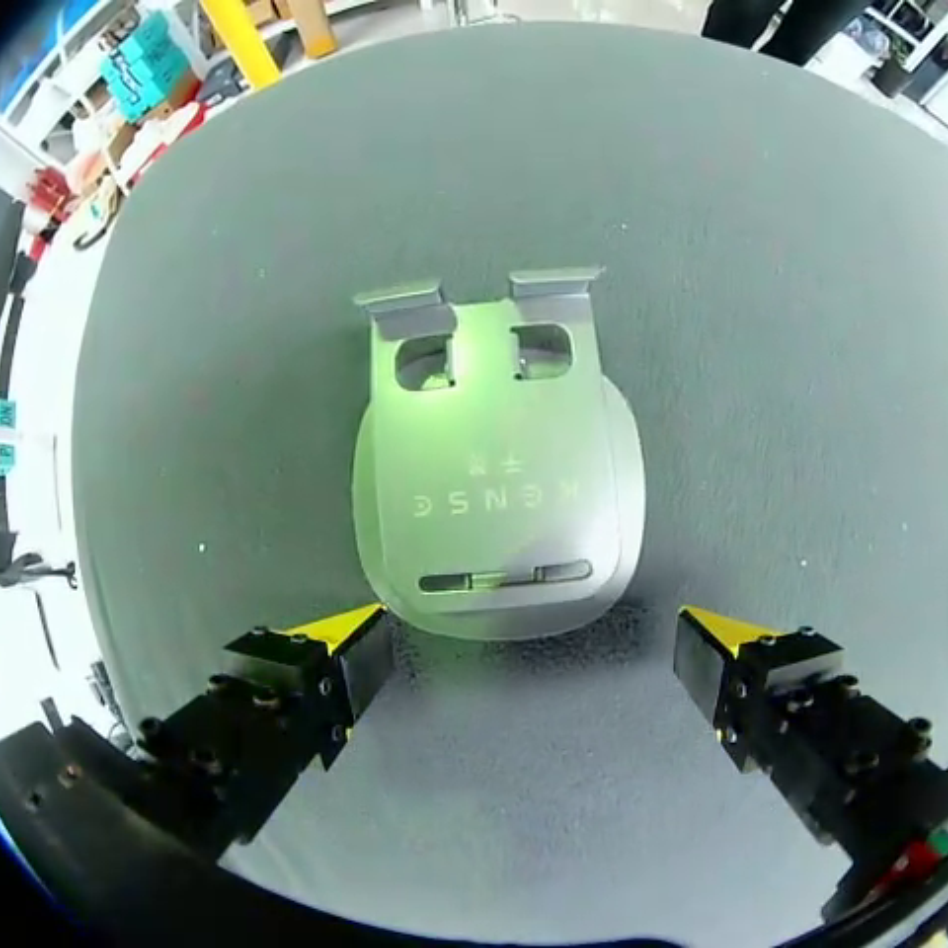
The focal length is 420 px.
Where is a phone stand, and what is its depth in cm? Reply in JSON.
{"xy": [494, 486], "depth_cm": 9.7}
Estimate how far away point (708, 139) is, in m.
0.13
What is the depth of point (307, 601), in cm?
11.1
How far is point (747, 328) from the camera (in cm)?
12.2
